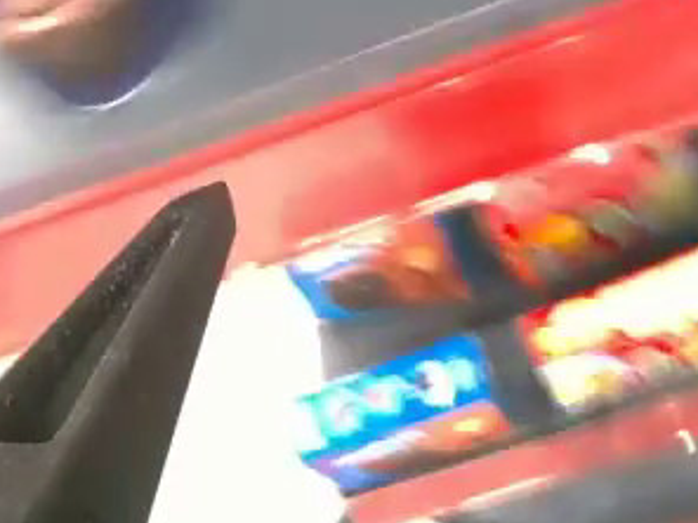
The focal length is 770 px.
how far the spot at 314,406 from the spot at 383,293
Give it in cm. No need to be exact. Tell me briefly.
The Euclidean distance from the spot at 314,406 to the spot at 383,293 measures 11 cm.
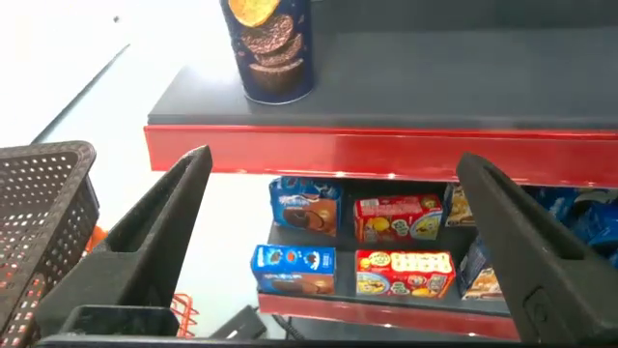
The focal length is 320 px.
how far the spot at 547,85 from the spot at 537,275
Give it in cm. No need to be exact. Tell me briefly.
The Euclidean distance from the spot at 547,85 to the spot at 537,275 measures 23 cm.
